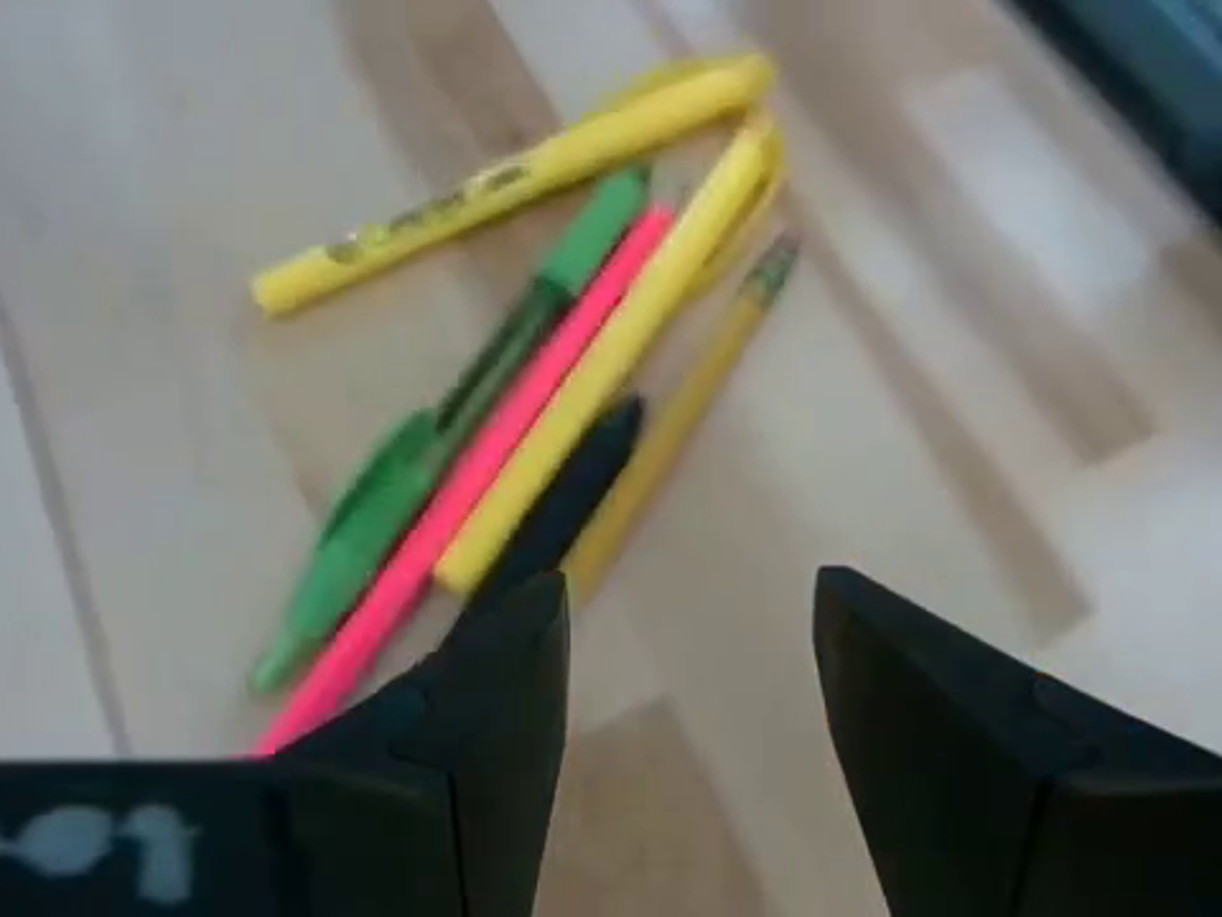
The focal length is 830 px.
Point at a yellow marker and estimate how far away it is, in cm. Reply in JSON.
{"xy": [698, 90], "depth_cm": 20.3}
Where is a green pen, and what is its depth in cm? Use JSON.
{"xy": [398, 480], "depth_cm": 15.8}
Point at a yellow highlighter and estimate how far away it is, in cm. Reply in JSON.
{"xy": [737, 192], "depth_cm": 19.2}
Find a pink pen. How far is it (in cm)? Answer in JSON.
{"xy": [329, 683], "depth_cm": 14.2}
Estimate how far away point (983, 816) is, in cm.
6.6
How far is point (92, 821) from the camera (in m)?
0.035
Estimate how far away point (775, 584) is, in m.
0.163
